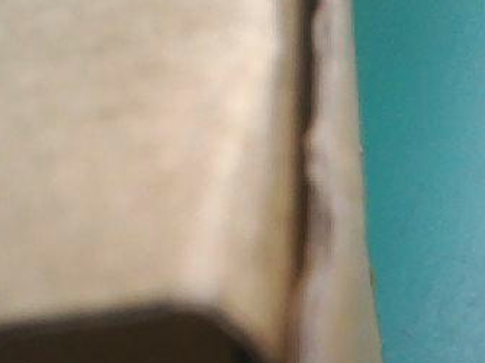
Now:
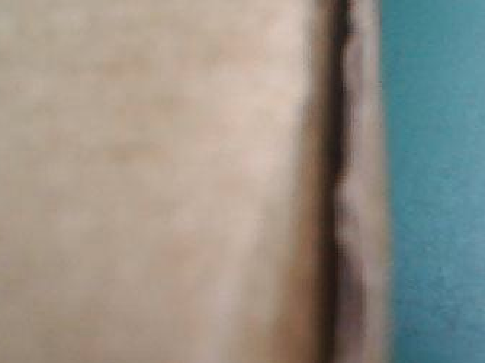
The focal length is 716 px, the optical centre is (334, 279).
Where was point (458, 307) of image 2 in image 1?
out of view
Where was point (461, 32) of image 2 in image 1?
[483, 172]
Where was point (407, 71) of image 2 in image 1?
[430, 205]
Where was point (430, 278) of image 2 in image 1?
out of view
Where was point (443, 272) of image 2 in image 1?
out of view
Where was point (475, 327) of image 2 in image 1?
out of view
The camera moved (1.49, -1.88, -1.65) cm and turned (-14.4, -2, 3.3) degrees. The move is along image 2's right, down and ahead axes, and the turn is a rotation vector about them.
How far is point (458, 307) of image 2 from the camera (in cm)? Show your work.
Same point in image 1: out of view, so can't triangulate
Depth by eye ~ 24.4 cm
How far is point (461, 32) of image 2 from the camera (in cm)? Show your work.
Same point in image 1: (483, 172)
Lens distortion: small
With the camera's turn undone = (483, 172) rotated by (14.4, 2, -3.3) degrees = (509, -35)
Parallax in y = -35 - 32 = -67 px
Pixels from centre = -35 - 279 = -314 px
Depth = (focal length * move down - pixels from centre * move ahead) / parallax = (716 * (-1.88) - (-314) * (-1.65)) / (-67) = (-1346.08 - 518.1) / (-67) = -1864.18 / (-67) = 27.8 cm
